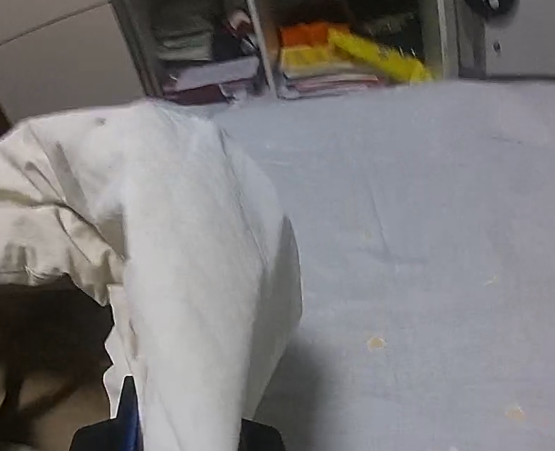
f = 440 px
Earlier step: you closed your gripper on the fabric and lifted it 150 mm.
Camera-to-light blue bed sheet at x=463, y=247 range (centimeters)? -> ~37.4 cm
distance camera point x=229, y=64
Report lengths in centimeters. -> ~145.5 cm
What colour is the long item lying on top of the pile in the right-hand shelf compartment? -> The long item on top of that pile is yellow.
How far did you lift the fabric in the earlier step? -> I lifted the fabric 150 mm.
Give the depth of point x=380, y=421 relative to the camera. Report lengths in centimeters. -> ~26.7 cm
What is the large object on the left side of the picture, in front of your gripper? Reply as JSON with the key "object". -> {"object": "white cloth"}
Give me the range from the camera to point x=130, y=47. Report lengths in centimeters. -> ~118.7 cm
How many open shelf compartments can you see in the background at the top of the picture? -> Two compartments
